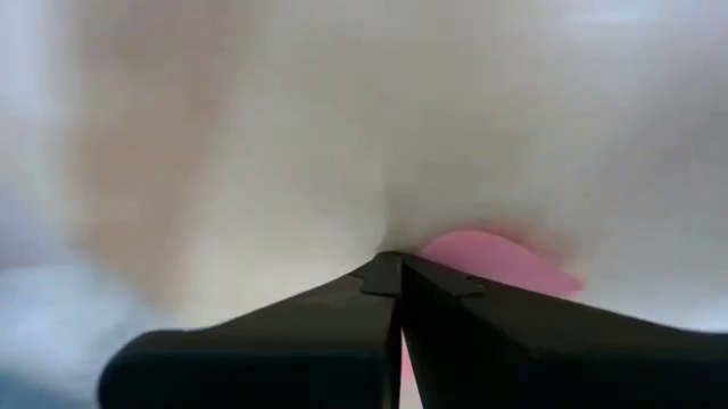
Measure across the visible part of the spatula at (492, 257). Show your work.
Physical span ≈ 3.7 cm
Endpoints: (434, 239), (581, 285)
Span in the image = √((581 − 434)² + (285 − 239)²) = 154 px
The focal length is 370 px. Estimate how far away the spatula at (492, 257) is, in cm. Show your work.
Distance from the camera = focal length × physical span / span in the image = 370 × 3.7 / 154 = 8.9 cm
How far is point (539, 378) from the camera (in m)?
0.041
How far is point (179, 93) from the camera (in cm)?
7.1
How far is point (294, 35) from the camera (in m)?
0.061
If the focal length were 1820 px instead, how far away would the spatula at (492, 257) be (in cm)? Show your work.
Distance from the camera = focal length × physical span / span in the image = 1820 × 3.7 / 154 = 43.7 cm
